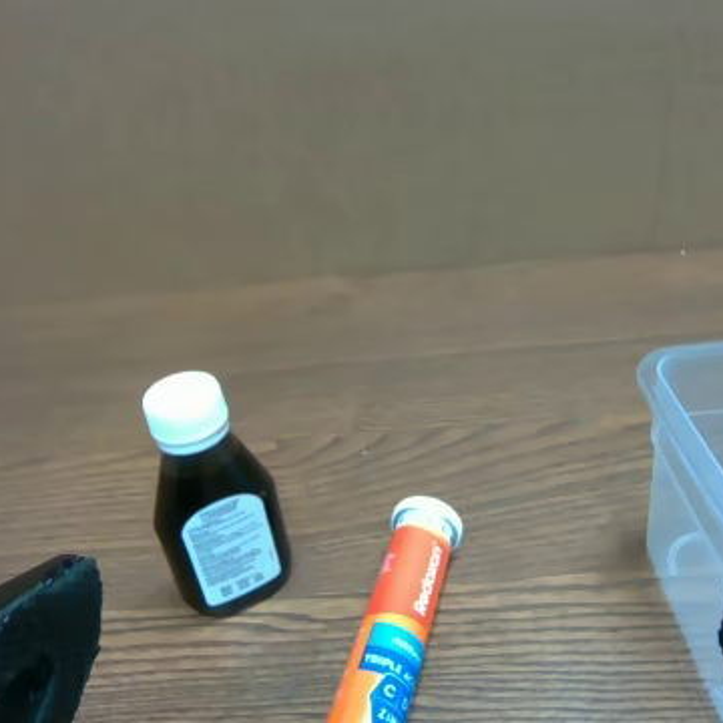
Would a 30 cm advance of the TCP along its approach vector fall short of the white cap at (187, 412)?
No
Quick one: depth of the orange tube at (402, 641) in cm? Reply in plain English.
The distance from the camera to the orange tube at (402, 641) is 24.6 cm.
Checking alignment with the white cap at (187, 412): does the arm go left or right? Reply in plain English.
To grasp the white cap at (187, 412), the jaws have to slide left.
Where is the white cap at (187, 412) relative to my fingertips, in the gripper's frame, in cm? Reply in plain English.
The fingertips will meet the white cap at (187, 412) after a gripper-frame move of 8.6 cm left, 5.6 cm down and 14.7 cm forward.
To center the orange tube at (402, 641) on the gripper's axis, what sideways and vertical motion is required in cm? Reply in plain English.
Lining the jaws up with the orange tube at (402, 641) requires a translation of 0.2 cm left and 13.0 cm down.
